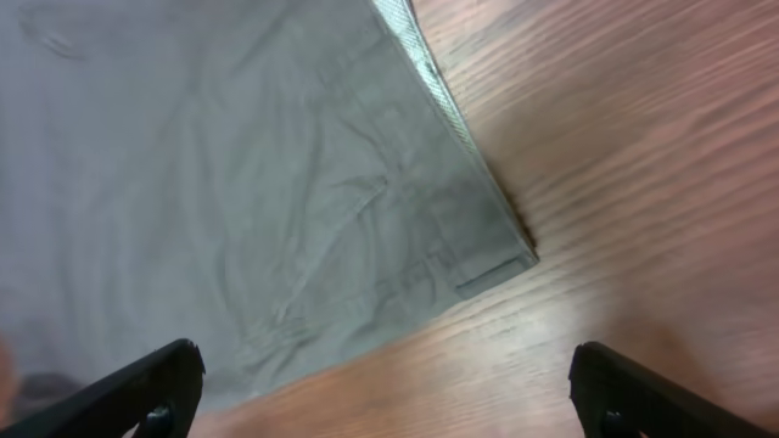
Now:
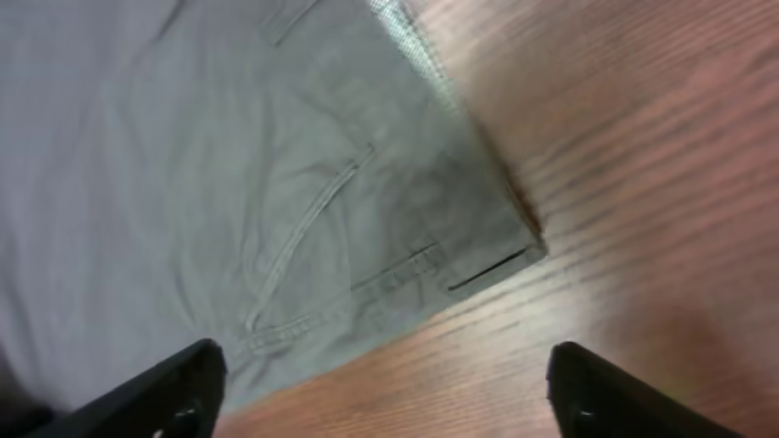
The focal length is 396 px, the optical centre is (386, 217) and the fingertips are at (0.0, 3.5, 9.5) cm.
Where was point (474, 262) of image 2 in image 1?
[479, 264]
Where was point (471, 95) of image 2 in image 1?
[479, 137]
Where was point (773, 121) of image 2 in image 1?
[713, 170]
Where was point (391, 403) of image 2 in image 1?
[403, 399]
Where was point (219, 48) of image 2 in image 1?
[282, 82]
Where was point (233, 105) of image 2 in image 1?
[288, 128]
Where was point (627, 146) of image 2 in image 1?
[601, 185]
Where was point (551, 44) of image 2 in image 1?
[542, 103]
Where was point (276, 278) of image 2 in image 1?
[310, 273]
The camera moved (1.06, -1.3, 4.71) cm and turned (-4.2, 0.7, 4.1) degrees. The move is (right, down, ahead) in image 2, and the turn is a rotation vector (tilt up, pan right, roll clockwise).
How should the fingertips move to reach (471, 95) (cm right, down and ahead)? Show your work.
In image 1: (479, 137)
Lens distortion: small
With the camera's turn undone = (479, 137) rotated by (4.2, -0.7, -4.1) degrees = (468, 100)
Shift in y = 100 - 95 = 5 px, too small to triangulate
Depth by eye: about 18.4 cm
Right of the camera = (x - centre x) * depth / focal length = (471 - 386) * 18.4 / 396 = 3.9 cm
Down from the camera = (y - centre y) * depth / focal length = (95 - 217) * 18.4 / 396 = -5.7 cm
From the fingertips = (right, down, depth) - fingertips = (3.9, -5.7, 18.4) - (0.0, 3.5, 9.5) = (3.9, -9.2, 8.9) cm
Between the fingers? no
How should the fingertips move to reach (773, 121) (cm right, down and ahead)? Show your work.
In image 1: (713, 170)
Lens distortion: small
With the camera's turn undone = (713, 170) rotated by (4.2, -0.7, -4.1) degrees = (704, 118)
Shift in x = 704 - 773 = -69 px
Pixels from centre = 704 - 386 = 318 px
Depth = (focal length * move right - pixels from centre * move ahead) / shift = (396 * 1.06 - 318 * 4.71) / (-69) = (419.76 - 1497.78) / (-69) = -1078.02 / (-69) = 15.6 cm
Right of the camera: about 15.4 cm
Down from the camera: about -3.9 cm
From the fingertips = (right, down, depth) - fingertips = (15.4, -3.9, 15.6) - (0.0, 3.5, 9.5) = (15.4, -7.4, 6.1) cm
Between the fingers? no
